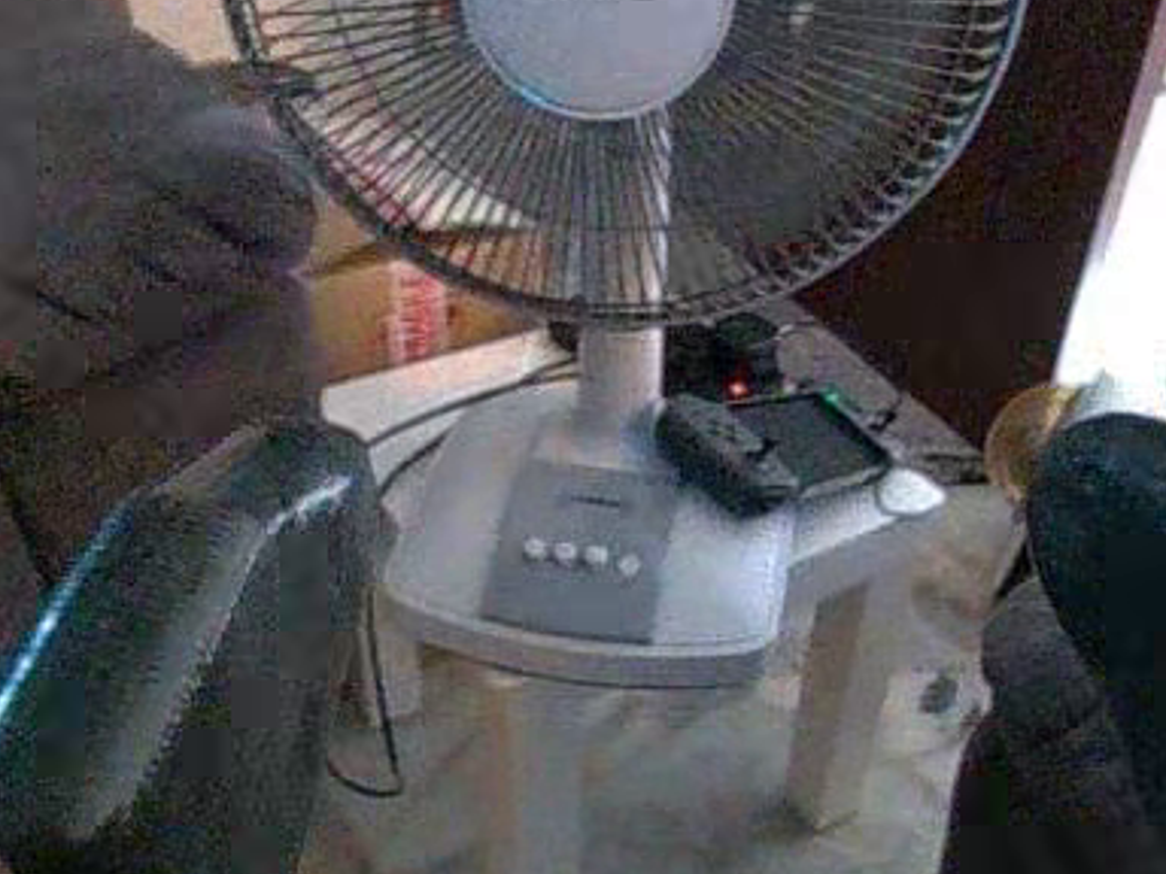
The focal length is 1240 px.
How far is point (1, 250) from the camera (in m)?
0.707
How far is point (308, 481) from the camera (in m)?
0.088
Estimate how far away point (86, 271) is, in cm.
71.2
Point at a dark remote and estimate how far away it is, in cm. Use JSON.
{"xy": [712, 447], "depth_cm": 74.9}
